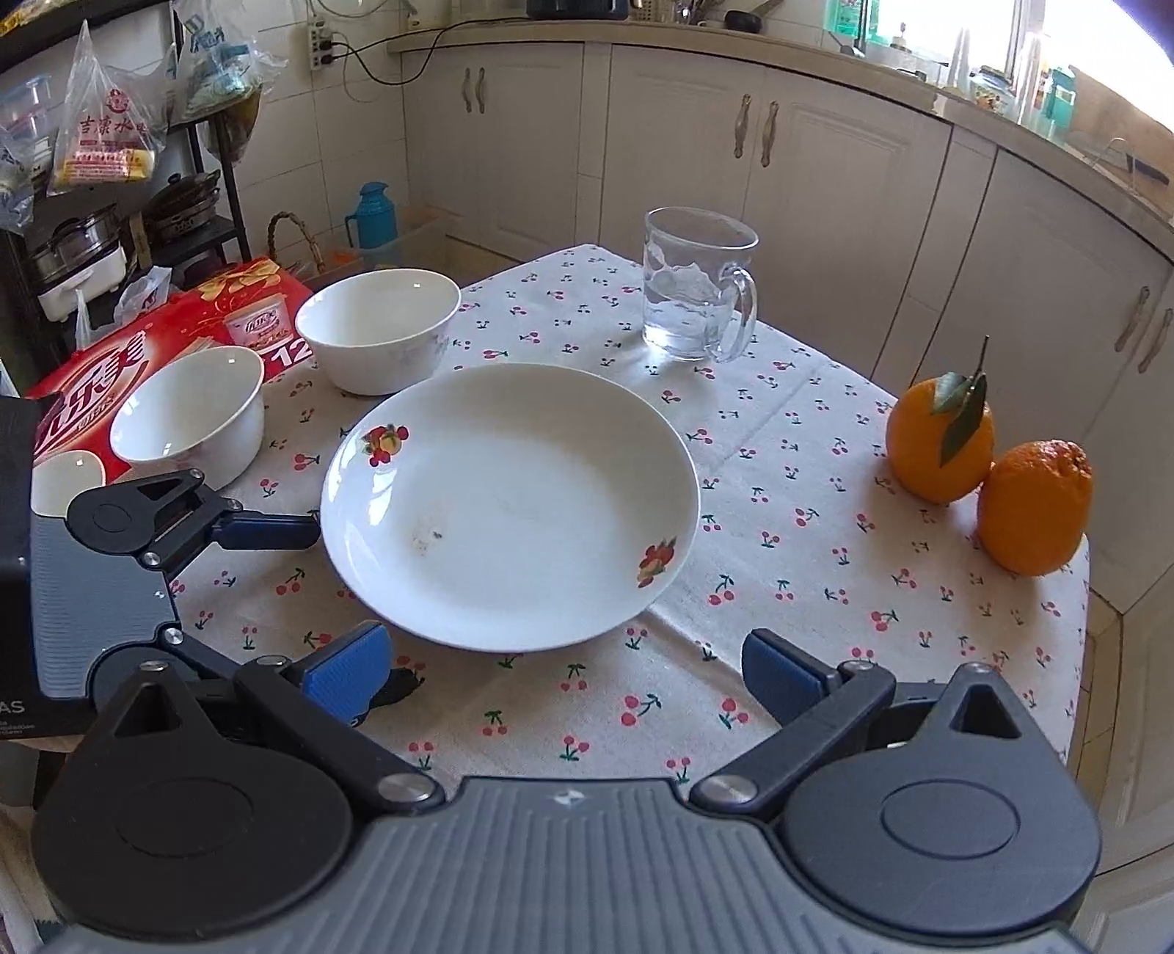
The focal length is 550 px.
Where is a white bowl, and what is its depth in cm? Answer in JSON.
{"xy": [385, 352], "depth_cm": 29.8}
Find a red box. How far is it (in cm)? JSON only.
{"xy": [136, 359], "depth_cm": 43.3}
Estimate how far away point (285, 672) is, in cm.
9.3
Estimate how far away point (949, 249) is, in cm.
72.4
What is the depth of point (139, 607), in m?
0.145
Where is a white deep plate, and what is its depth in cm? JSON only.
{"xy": [519, 508], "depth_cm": 28.6}
